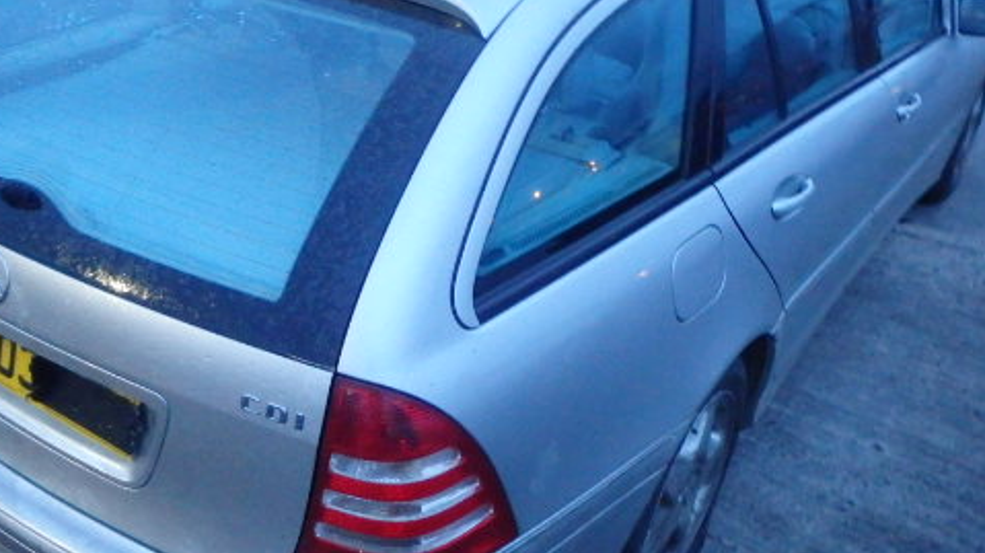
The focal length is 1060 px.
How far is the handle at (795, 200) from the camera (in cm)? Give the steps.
Edges: (810, 177), (773, 218)
Physical size ≈ 11.3 cm
Size in the image = √((810 - 773)² + (218 - 177)²) = 55 px
Distance from the camera = focal length · physical size / size in the image = 1060 · 11.3 / 55 = 217.8 cm
